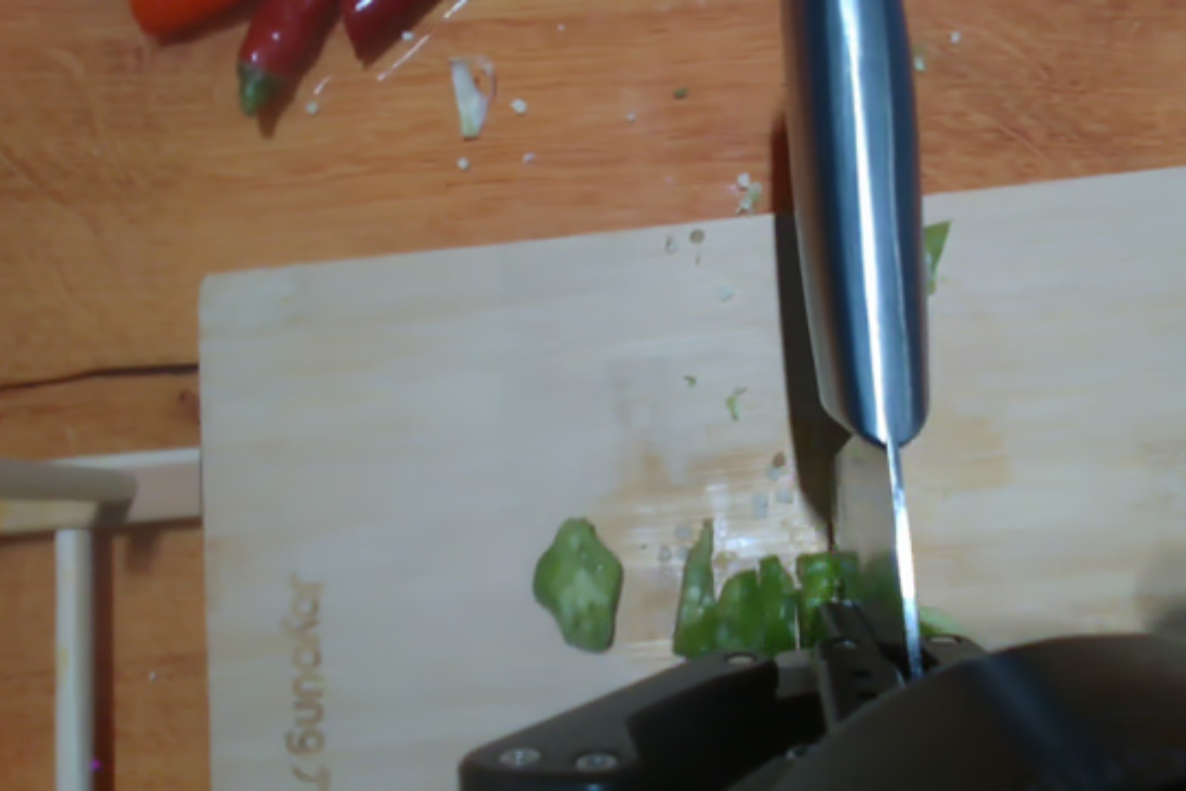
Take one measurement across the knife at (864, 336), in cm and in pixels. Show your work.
Real span ≈ 1.9 cm
Edges: (813, 340), (925, 333)
Span in pixels = √((925 − 813)² + (340 − 333)²) = 112 px
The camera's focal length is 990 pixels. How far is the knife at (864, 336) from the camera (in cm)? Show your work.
Depth = focal length × real span / span in pixels = 990 × 1.9 / 112 = 16.8 cm
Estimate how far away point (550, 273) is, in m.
0.272
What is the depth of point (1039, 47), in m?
0.294
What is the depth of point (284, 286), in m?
0.274
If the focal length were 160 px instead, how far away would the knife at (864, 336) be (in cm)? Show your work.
Depth = focal length × real span / span in pixels = 160 × 1.9 / 112 = 2.7 cm
